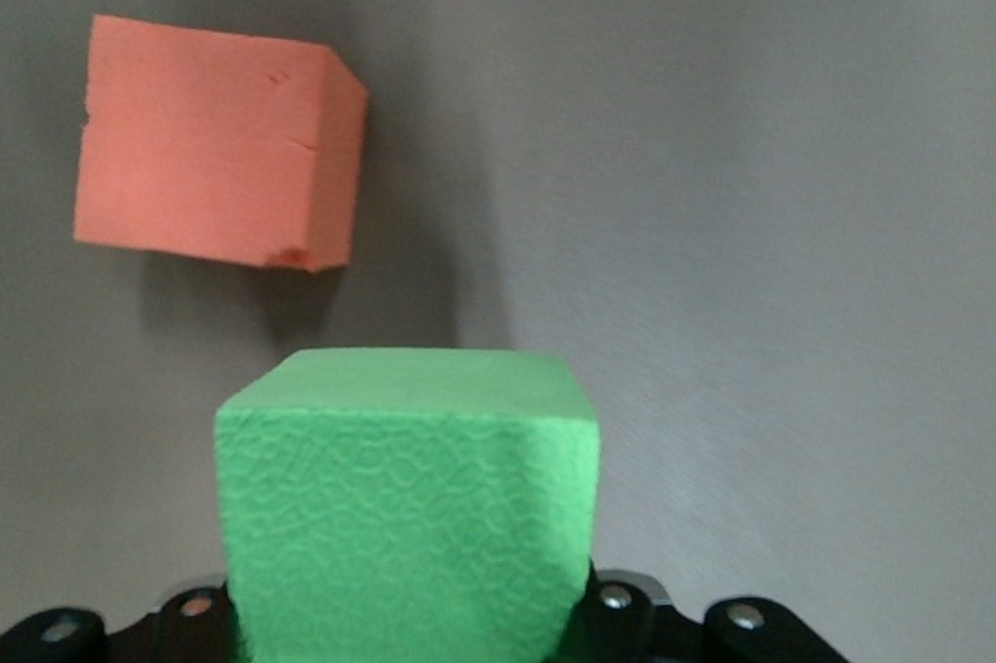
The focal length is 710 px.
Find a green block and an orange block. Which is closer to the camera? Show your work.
Green block: at (406, 489), depth: about 11.4 cm
Orange block: at (220, 138), depth: about 17.7 cm
Compare the depths: 11.4 < 17.7
Closer to the camera: green block
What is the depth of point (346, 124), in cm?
20.8
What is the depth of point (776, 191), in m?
0.232
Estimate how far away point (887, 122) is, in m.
0.230
